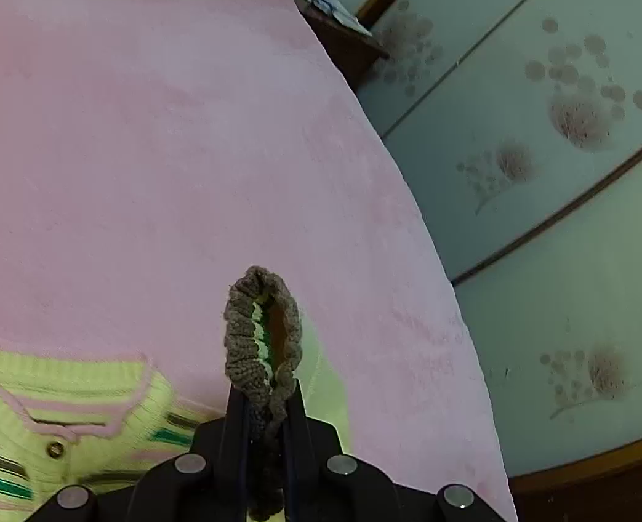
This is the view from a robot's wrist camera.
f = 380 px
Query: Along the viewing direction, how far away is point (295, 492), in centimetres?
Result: Maybe 7 cm.
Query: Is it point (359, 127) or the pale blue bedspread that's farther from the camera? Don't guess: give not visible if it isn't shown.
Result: not visible
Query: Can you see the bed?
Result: yes
